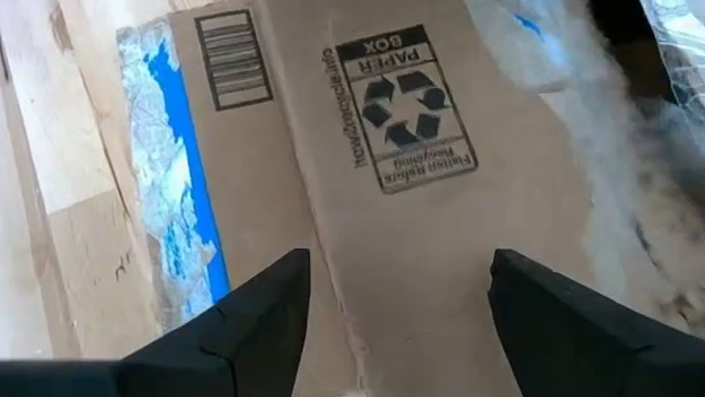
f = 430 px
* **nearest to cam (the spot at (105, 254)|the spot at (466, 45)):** the spot at (466, 45)
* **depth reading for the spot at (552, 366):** 7.6 cm
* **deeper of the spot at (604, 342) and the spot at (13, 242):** the spot at (13, 242)
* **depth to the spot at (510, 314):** 9.2 cm
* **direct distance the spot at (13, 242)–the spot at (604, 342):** 31.8 cm
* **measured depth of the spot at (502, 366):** 10.4 cm
